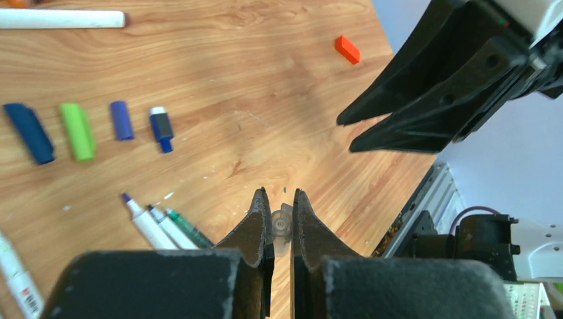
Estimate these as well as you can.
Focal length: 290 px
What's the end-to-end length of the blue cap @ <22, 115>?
4.2 centimetres.
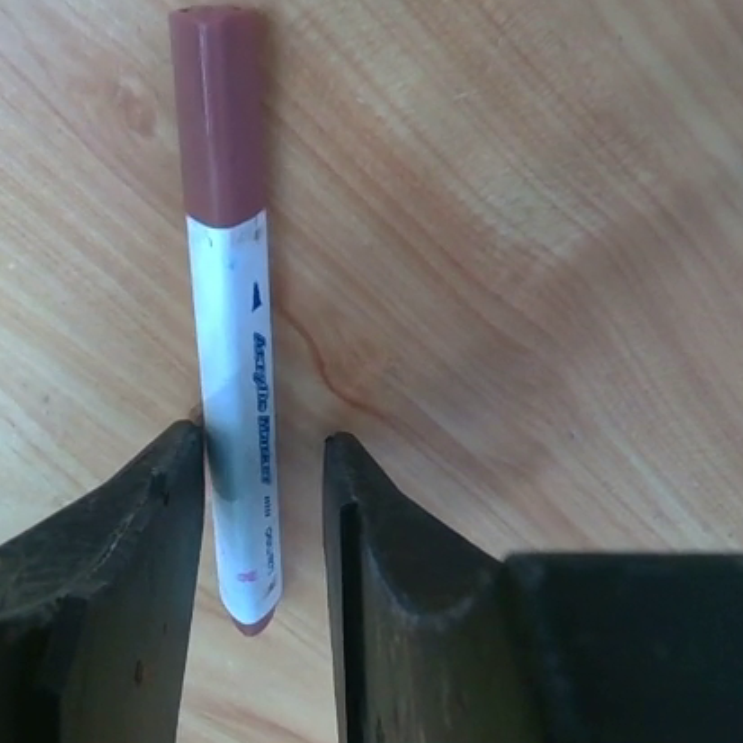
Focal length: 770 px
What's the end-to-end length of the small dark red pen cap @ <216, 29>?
3.2 centimetres.
